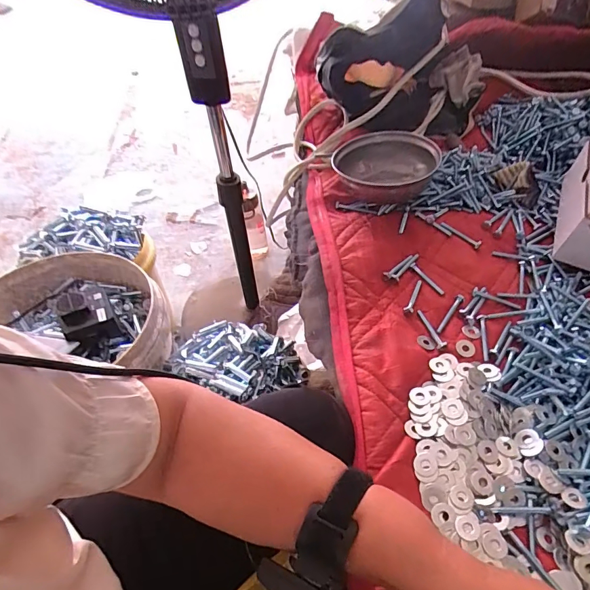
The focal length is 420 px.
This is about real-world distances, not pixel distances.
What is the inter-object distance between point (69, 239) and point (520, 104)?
82.2 centimetres

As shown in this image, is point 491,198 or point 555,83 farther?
point 555,83

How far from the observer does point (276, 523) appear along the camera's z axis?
27.2 cm

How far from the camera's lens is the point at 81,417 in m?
0.257

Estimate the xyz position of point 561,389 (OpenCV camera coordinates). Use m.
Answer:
(0.274, 0.097, 0.391)

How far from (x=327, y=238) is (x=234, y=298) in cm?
59.0

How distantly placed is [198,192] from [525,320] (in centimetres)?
107.8

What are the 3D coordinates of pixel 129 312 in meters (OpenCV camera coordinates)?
(-0.269, 0.034, 0.721)

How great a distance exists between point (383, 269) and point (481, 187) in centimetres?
22.3

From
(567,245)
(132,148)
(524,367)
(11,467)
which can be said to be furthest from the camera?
(132,148)

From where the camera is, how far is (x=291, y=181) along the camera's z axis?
70.6 cm

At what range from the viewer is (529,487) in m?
0.338

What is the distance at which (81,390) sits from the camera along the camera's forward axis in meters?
0.266

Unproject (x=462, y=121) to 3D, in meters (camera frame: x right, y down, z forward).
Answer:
(0.281, -0.282, 0.701)

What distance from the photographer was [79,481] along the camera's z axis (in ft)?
0.865

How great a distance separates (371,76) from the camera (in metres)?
0.661

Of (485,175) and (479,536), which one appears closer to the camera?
(479,536)

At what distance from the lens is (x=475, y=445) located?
363 millimetres

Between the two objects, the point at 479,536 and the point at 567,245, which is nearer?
the point at 479,536

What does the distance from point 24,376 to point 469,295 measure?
436mm

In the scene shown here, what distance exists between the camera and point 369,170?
631 mm

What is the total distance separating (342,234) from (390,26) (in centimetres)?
30.5

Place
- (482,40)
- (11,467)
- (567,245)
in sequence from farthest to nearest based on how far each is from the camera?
1. (482,40)
2. (567,245)
3. (11,467)
